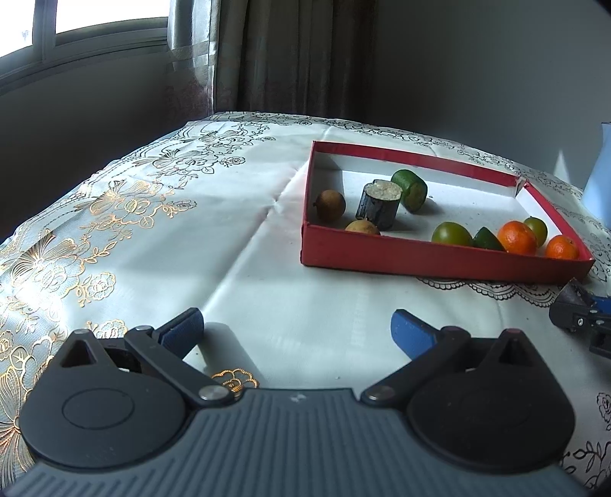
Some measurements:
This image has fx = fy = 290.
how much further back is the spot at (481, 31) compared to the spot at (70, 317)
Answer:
59.3 centimeters.
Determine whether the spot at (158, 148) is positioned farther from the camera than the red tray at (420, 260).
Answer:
Yes.
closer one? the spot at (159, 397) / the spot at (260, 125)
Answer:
The spot at (159, 397).
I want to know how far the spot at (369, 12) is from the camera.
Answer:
94.3 centimeters.
